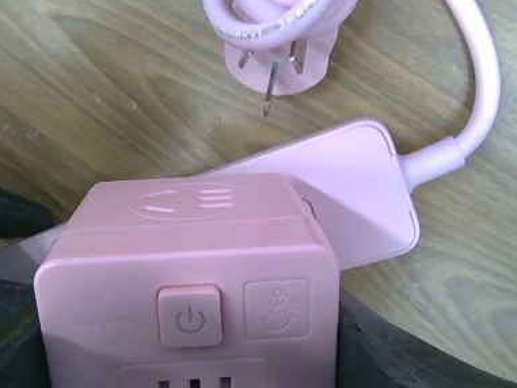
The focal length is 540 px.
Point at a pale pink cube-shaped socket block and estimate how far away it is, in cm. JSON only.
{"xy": [189, 289], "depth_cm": 10.2}
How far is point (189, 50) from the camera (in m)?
0.19
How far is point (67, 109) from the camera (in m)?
0.21
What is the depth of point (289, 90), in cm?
17.4
